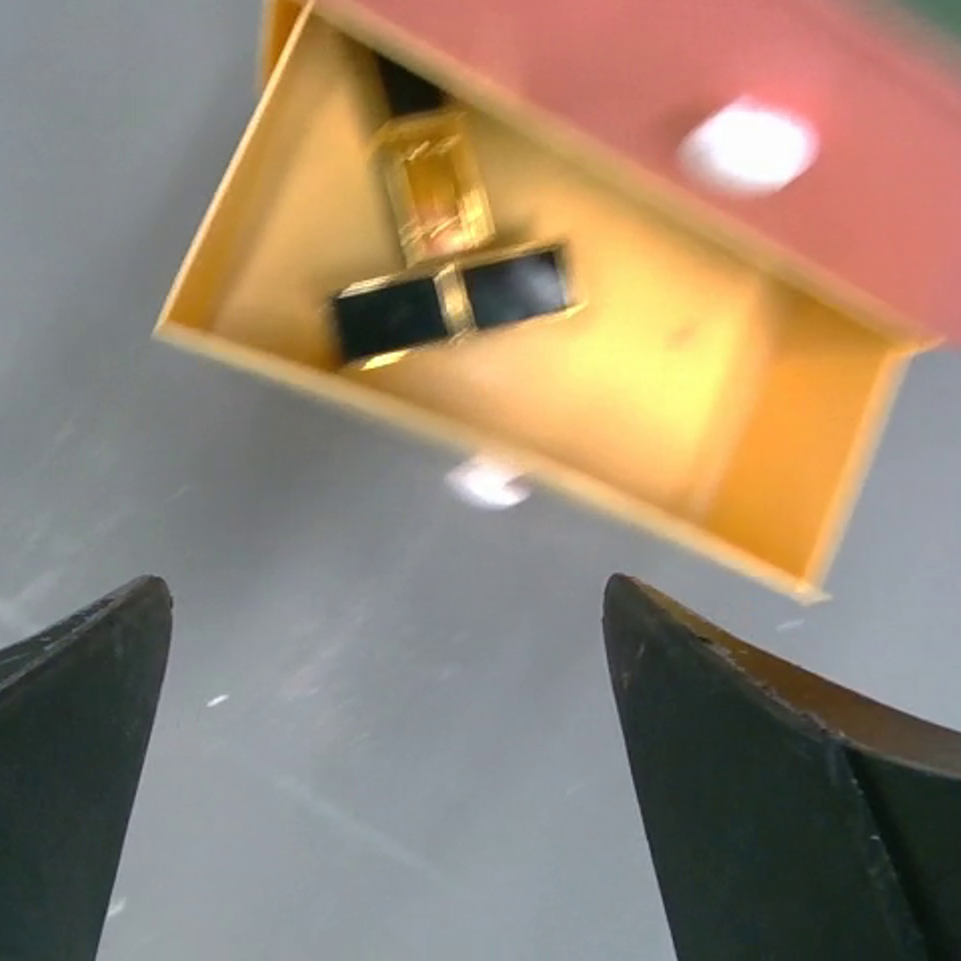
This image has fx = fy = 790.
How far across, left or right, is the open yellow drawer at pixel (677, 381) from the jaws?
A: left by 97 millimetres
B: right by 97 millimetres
B
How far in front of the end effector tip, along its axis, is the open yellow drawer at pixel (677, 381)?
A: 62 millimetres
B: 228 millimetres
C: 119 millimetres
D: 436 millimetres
C
